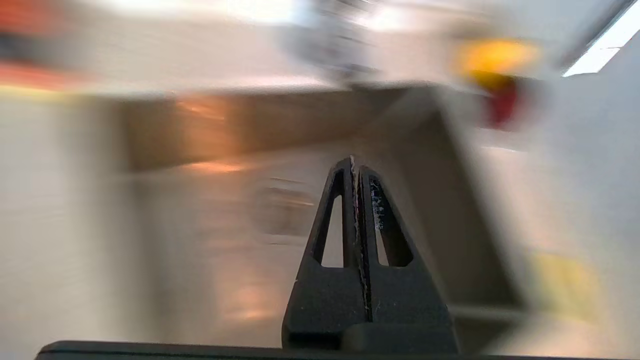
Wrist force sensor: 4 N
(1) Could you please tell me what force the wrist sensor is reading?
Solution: It reads 4 N.
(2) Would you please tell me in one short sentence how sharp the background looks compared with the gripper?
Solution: The background is heavily motion-blurred, while the gripper is fairly sharp.
(3) What's the depth of the basin at 200,225 in this frame?
Solution: around 48.9 centimeters
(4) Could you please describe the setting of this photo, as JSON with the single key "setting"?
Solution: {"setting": "a sink-like basin set in a pale surface, seen from above"}
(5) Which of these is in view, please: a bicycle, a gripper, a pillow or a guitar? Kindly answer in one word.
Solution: Gripper
